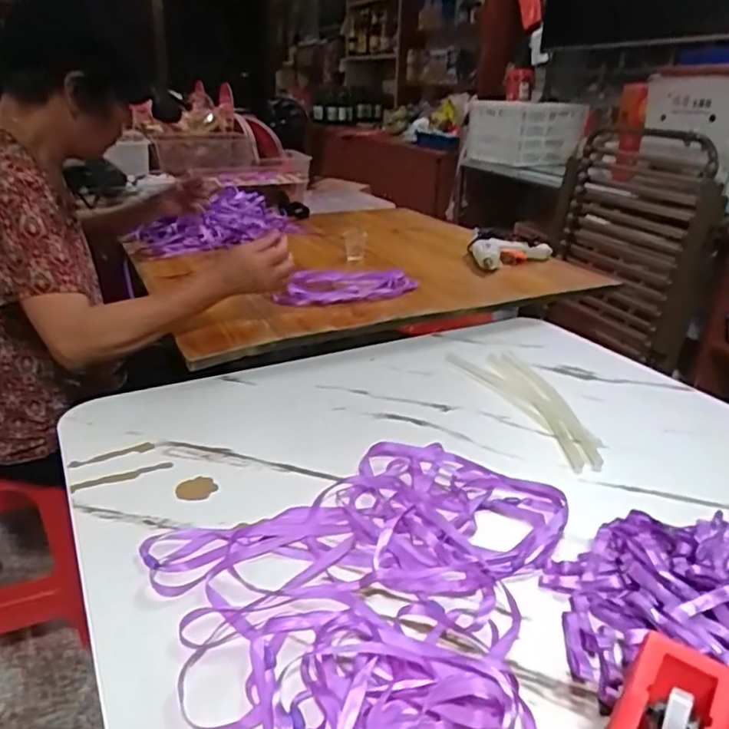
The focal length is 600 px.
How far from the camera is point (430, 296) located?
3.654 feet

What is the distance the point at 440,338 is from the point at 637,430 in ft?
1.19

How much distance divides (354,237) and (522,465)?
0.76 metres

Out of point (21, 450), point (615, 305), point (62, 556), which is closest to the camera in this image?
point (21, 450)

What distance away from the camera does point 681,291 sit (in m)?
1.73

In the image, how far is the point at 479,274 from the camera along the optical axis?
1.27m

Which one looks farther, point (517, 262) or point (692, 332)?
point (692, 332)

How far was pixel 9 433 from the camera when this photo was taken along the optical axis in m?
1.04

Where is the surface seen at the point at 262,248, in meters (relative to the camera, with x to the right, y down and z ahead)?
(-0.153, -0.175, 0.913)

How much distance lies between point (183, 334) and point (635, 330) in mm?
1436

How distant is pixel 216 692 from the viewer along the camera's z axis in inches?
16.32

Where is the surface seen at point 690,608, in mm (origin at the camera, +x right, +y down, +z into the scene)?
(246, 184, 456)

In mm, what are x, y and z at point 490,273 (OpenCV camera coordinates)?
(256, -184, 1225)

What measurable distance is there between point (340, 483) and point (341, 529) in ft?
0.21

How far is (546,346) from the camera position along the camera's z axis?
3.294 feet

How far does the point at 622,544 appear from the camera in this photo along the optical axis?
530 mm

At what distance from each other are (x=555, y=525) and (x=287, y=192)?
4.687 feet

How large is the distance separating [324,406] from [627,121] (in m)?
1.92

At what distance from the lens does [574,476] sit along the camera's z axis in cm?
67.4

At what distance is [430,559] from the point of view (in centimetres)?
53.6

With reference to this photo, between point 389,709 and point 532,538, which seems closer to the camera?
point 389,709

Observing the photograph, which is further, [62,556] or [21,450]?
[62,556]

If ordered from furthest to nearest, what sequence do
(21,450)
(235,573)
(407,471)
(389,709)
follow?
(21,450) → (407,471) → (235,573) → (389,709)
